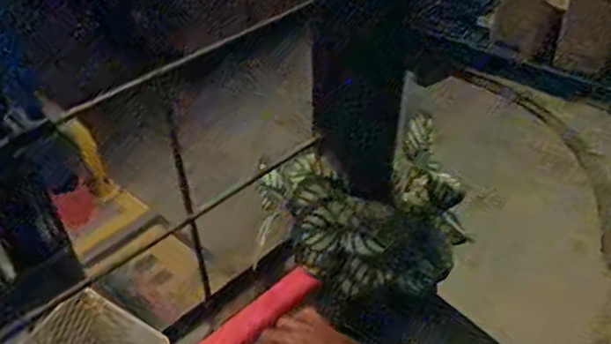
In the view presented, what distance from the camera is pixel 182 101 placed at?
0.69 metres

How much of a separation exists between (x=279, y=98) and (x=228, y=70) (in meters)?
0.07

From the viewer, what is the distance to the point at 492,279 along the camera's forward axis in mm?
698

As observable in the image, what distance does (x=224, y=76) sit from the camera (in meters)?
0.66

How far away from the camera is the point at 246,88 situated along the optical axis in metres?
0.66

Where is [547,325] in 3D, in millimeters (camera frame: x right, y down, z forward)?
(300, 191, 710)

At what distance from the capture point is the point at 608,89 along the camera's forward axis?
508mm

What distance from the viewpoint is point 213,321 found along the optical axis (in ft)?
2.25

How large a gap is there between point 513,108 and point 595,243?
0.680 ft

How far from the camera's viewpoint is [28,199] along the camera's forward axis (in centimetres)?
58.8

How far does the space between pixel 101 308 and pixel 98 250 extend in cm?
6.1

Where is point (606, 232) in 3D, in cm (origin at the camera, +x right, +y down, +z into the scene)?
(34.2, 6.9, 64.9)

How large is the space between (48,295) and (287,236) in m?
0.26

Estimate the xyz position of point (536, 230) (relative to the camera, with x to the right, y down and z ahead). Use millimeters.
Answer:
(270, 68, 667)

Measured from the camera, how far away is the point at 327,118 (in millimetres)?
666

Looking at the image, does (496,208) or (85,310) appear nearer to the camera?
(85,310)

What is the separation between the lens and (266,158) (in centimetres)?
73.1

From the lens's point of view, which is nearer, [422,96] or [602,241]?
[422,96]

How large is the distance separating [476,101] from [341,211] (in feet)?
0.61

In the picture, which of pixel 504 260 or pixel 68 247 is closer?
pixel 68 247

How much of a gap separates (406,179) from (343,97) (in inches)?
4.63
